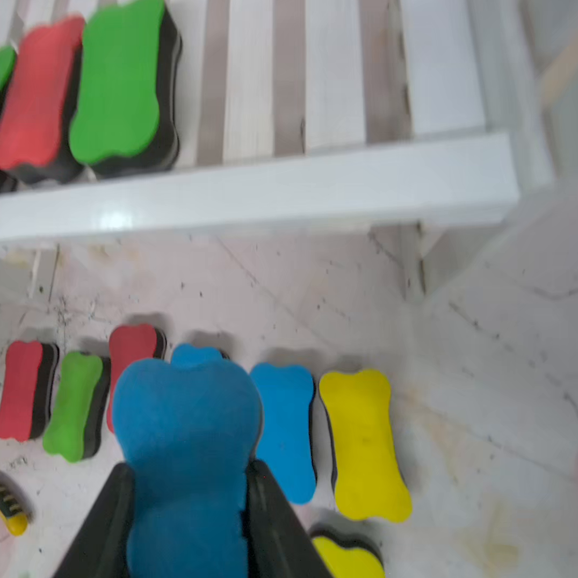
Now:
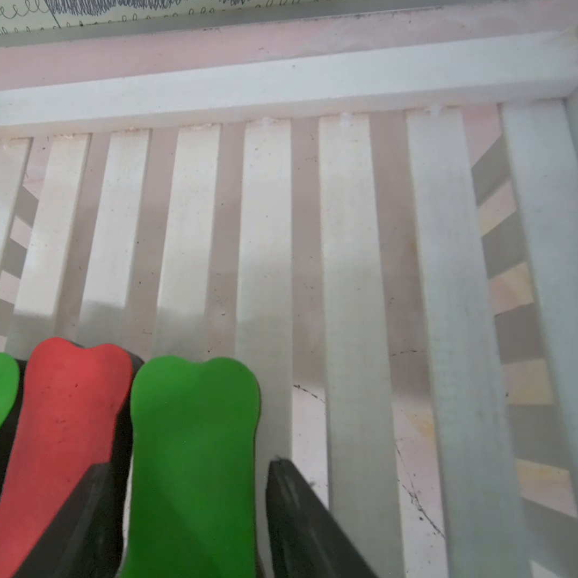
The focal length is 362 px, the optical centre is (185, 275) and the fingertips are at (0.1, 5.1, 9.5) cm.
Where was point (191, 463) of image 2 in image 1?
[117, 51]
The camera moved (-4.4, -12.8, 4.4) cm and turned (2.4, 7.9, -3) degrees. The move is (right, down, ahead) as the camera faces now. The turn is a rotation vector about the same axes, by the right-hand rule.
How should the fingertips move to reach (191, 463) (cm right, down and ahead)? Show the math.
Match in image 1: (117, 51)
Lens distortion: small
Without the rotation = (117, 51) rotated by (-2.4, -7.9, 3) degrees = (78, 60)
Disparity in y = 60 − 463 = -403 px
Pixels from centre = 60 − 275 = -215 px
Depth = (focal length × move down − pixels from centre × move ahead) ÷ disparity = (362 × (-12.8) − (-215) × 4.4) ÷ (-403) = (-4633.6 − (-946)) ÷ (-403) = -3687.6 ÷ (-403) = 9.2 cm
Right of the camera ≈ 0.2 cm
Down from the camera ≈ 4.4 cm
Offset = (right, down, depth) − fingertips = (0.2, 4.4, 9.2) − (0.1, 5.1, 9.5) = (0.1, -0.7, -0.3) cm
Between the fingers? yes
